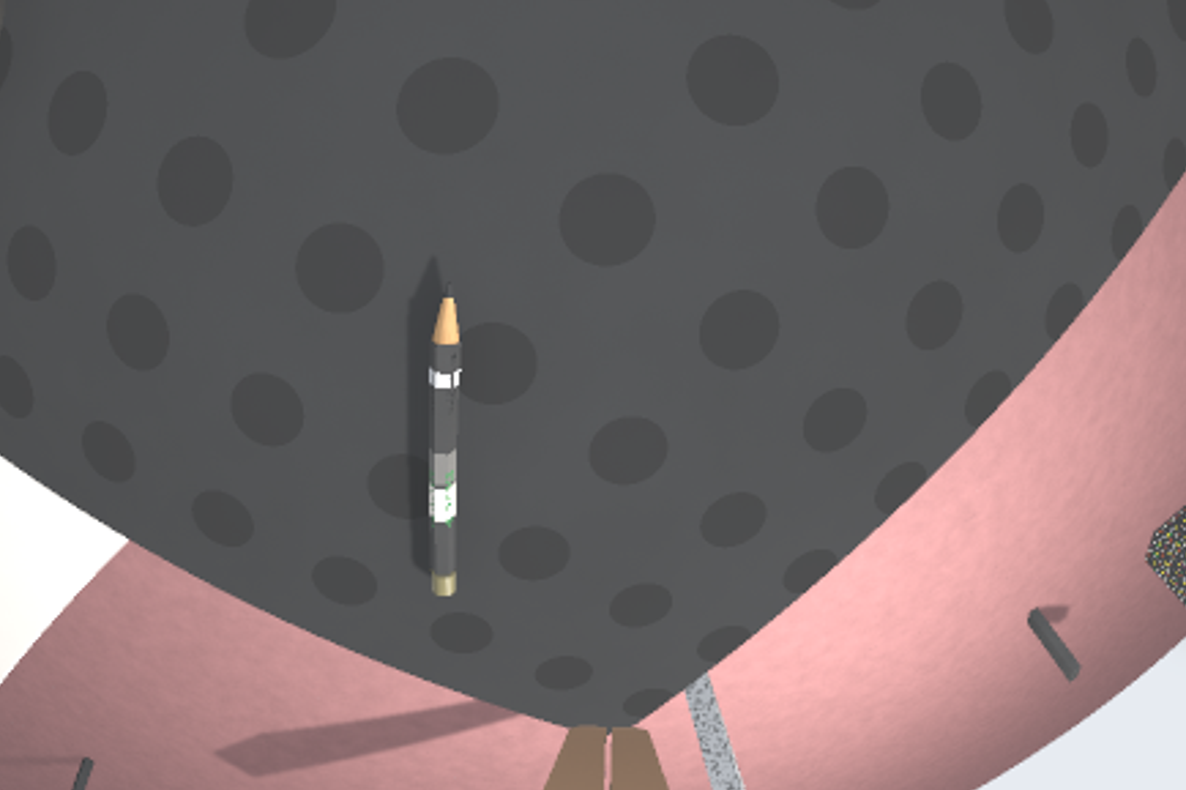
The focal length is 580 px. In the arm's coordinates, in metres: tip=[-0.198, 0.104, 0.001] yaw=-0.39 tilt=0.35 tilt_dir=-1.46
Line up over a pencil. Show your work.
Pencil: pixel (444, 446)
Spot straight below the gripper: (559, 431)
Offset right in the picture: about -0.033 m
Offset up in the picture: about 0.002 m
Picture right, in the arm's axes = (cos(yaw), sin(yaw)) = (cos(-0.39), sin(-0.39)) = (0.925, -0.380)
Picture up, in the arm's axes = (-sin(yaw), cos(yaw)) = (0.380, 0.925)
Move = offset right * picture right + offset up * picture up = -0.033 * (0.925, -0.380) + 0.002 * (0.380, 0.925) = (-0.030, 0.014) m
Target = tip + move = (-0.198, 0.104) + (-0.030, 0.014) = (-0.228, 0.118) m
Length of the move = sqrt((-0.030)^2 + 0.014^2) = 0.033 m
Lined up already (within 0.02 m)? 0.033 >= 0.02, so no
